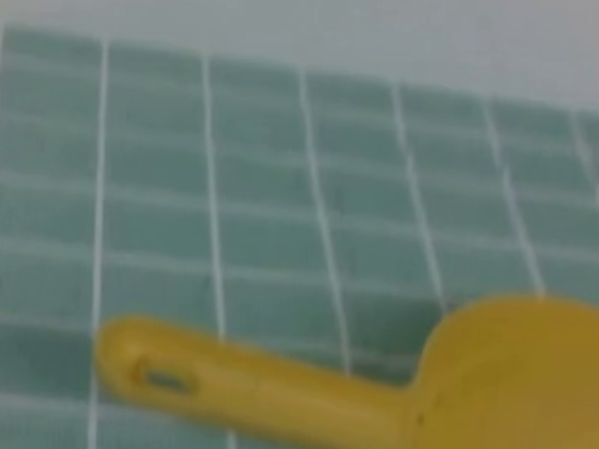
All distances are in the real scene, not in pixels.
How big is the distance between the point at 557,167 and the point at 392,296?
159 millimetres

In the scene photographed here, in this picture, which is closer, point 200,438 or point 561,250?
point 200,438

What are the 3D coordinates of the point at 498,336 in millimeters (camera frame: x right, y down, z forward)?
(80, 46, 473)

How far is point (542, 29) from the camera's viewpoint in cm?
63.4

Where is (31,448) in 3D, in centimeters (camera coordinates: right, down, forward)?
(-9.3, 7.8, 39.5)

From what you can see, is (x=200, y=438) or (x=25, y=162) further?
(x=25, y=162)

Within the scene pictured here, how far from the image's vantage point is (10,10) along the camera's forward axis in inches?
23.12

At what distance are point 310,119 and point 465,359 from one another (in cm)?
17.8

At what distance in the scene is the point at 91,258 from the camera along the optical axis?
0.478 m

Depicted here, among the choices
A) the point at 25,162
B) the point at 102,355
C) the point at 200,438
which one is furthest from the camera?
the point at 25,162

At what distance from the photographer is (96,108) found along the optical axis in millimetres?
558

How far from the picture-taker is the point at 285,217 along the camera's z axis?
1.745 feet

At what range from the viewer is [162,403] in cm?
34.2

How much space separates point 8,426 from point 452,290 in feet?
0.707

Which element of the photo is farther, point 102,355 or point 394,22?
point 394,22

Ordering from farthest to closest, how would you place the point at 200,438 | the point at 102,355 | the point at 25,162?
the point at 25,162 → the point at 200,438 → the point at 102,355

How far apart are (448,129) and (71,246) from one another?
0.232m

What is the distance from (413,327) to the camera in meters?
0.497

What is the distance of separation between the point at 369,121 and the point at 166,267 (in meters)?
0.171

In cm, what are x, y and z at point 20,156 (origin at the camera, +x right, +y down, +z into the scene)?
(-12.5, -3.1, 51.6)

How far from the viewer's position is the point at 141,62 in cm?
59.7

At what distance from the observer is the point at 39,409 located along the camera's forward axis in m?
0.409
